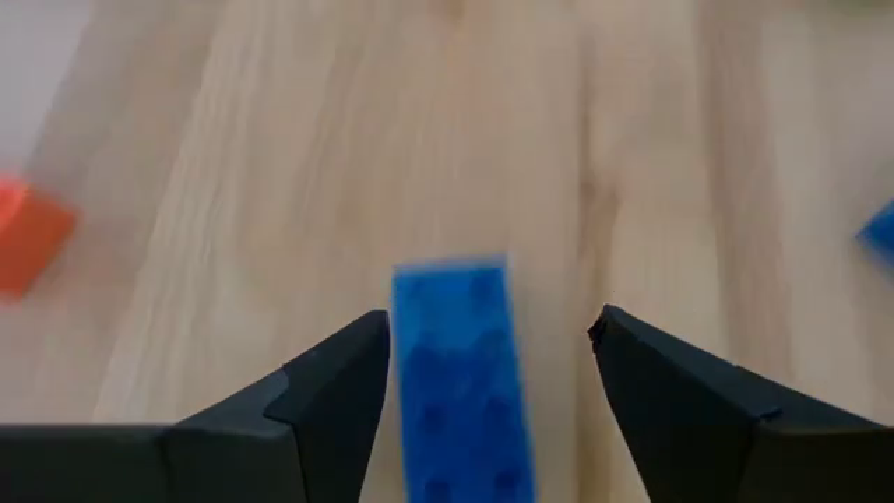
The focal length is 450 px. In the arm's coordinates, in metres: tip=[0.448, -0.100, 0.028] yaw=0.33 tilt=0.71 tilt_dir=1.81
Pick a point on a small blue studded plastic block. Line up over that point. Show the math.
Small blue studded plastic block: pixel (461, 384)
Going straight down, the gripper lands at: (486, 343)
Offset right in the picture ≈ -0.007 m
Offset up in the picture ≈ -0.010 m
Picture right, in the arm's axes = (cos(yaw), sin(yaw)) = (cos(0.33), sin(0.33)) = (0.946, 0.324)
Picture up, in the arm's axes = (-sin(yaw), cos(yaw)) = (-0.324, 0.946)
Move = offset right × picture right + offset up × picture up = -0.007 × (0.946, 0.324) + (-0.010) × (-0.324, 0.946) = (-0.003, -0.012) m
Goal = tip + move = (0.448, -0.100) + (-0.003, -0.012) = (0.445, -0.112) m
Length of the move = √((-0.003)² + (-0.012)²) = 0.012 m
Lined up to begin with (within 0.02 m)? 0.012 < 0.02, so yes
